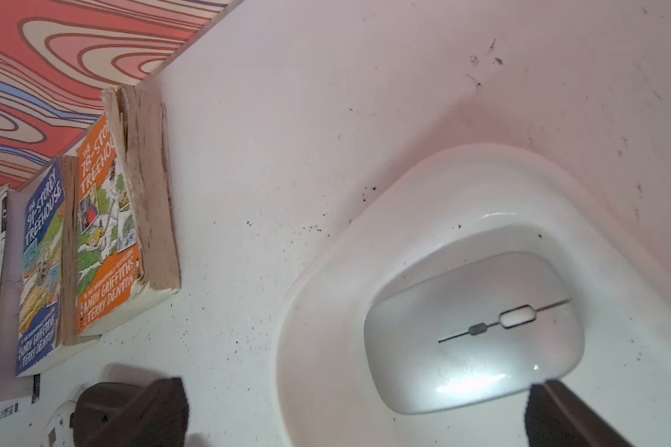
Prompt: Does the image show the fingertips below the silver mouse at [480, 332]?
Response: Yes.

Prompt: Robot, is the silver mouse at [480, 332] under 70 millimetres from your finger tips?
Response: No.

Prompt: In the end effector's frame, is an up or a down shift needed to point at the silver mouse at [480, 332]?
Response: Down.

